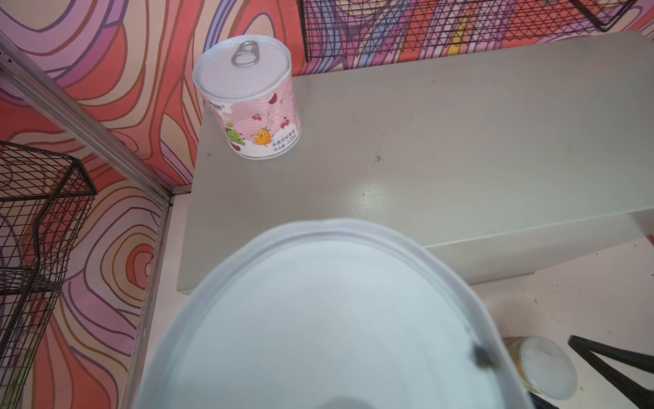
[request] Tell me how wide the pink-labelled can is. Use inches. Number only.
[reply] 2.5
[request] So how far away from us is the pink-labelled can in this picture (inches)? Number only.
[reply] 6.9
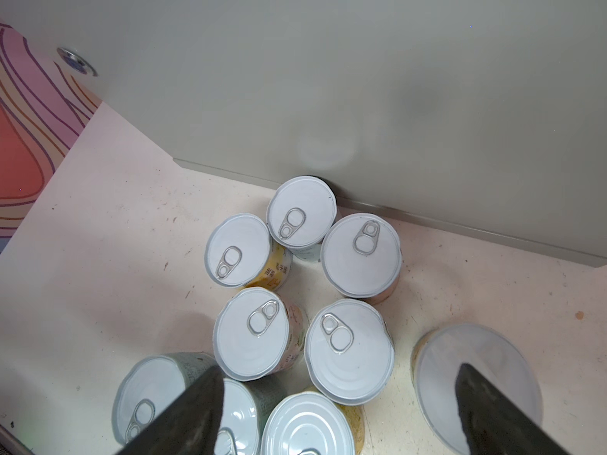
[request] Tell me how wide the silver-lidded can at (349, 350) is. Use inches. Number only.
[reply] 2.8
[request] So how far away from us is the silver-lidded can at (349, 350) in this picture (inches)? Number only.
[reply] 8.5
